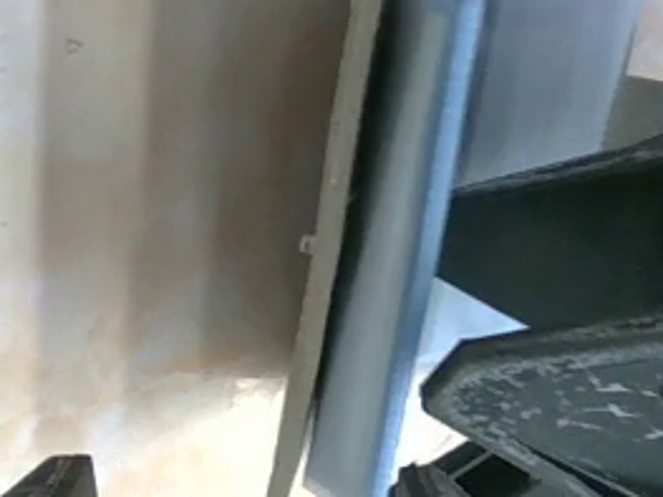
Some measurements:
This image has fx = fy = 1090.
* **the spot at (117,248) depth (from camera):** 19.0 cm
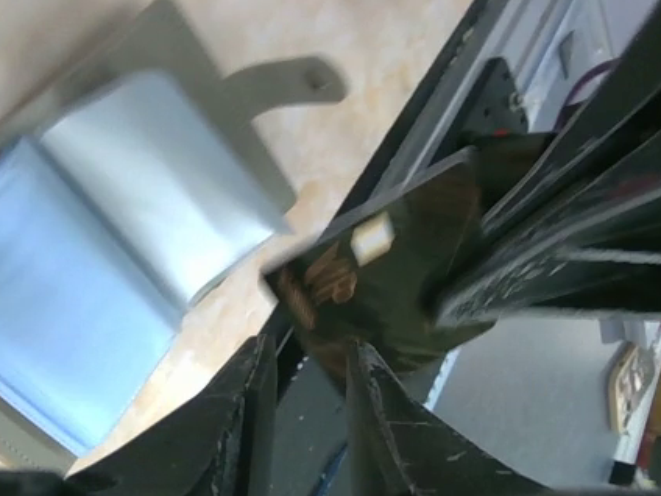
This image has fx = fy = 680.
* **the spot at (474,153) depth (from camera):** 19.7 cm
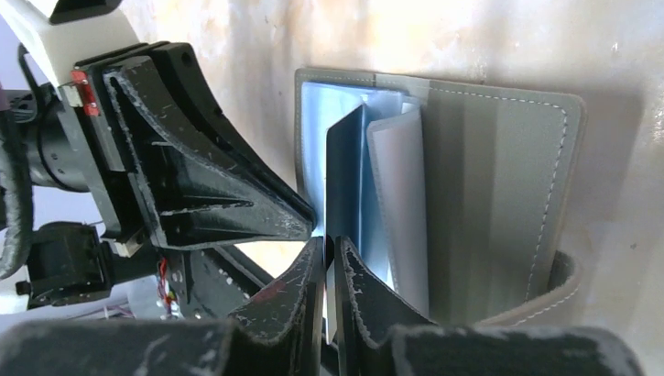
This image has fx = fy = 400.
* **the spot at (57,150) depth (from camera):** 20.3 cm
